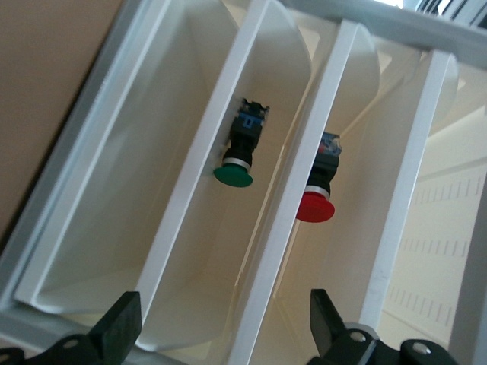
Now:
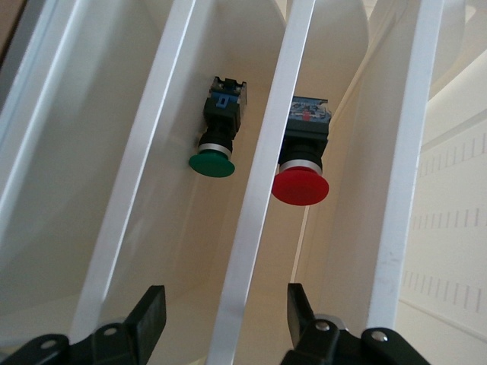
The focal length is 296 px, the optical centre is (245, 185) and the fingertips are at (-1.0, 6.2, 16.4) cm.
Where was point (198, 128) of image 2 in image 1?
[223, 141]
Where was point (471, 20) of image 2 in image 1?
[461, 89]
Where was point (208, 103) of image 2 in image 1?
[236, 121]
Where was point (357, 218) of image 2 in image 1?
[354, 239]
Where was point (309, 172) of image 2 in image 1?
[320, 197]
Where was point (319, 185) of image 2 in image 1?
[327, 208]
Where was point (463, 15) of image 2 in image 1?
[456, 86]
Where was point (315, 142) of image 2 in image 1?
[326, 171]
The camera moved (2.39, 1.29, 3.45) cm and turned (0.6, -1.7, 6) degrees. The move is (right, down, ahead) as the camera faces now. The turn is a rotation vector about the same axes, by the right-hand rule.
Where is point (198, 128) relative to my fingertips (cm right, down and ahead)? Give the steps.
In image 1: (223, 141)
Lens distortion: small
Without the rotation = (223, 141) rotated by (-0.6, 1.7, -6) degrees = (228, 146)
Shift in x = 228 - 198 = 30 px
Pixels from centre = 228 - 245 = -17 px
Depth = (focal length * move right - pixels from centre * move ahead) / shift = (296 * 2.39 - (-17) * 3.45) / 30 = (707.44 - (-58.65)) / 30 = 766.09 / 30 = 25.5 cm
Right of the camera = (x - centre x) * depth / focal length = (198 - 245) * 25.5 / 296 = -4.0 cm
Down from the camera = (y - centre y) * depth / focal length = (128 - 185) * 25.5 / 296 = -4.9 cm
Offset = (right, down, depth) - fingertips = (-4.0, -4.9, 25.5) - (-1.0, 6.2, 16.4) = (-3.0, -11.1, 9.1) cm
Is that point where the fingertips would close? no
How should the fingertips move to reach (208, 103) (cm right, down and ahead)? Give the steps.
In image 1: (236, 121)
Lens distortion: small
Without the rotation = (236, 121) rotated by (-0.6, 1.7, -6) degrees = (238, 125)
Shift in x = 238 - 208 = 30 px
Pixels from centre = 238 - 245 = -7 px
Depth = (focal length * move right - pixels from centre * move ahead) / shift = (296 * 2.39 - (-7) * 3.45) / 30 = (707.44 - (-24.15)) / 30 = 731.59 / 30 = 24.4 cm
Right of the camera = (x - centre x) * depth / focal length = (208 - 245) * 24.4 / 296 = -3.0 cm
Down from the camera = (y - centre y) * depth / focal length = (103 - 185) * 24.4 / 296 = -6.8 cm
Offset = (right, down, depth) - fingertips = (-3.0, -6.8, 24.4) - (-1.0, 6.2, 16.4) = (-2.0, -13.0, 8.0) cm
Is that point where the fingertips would close? no
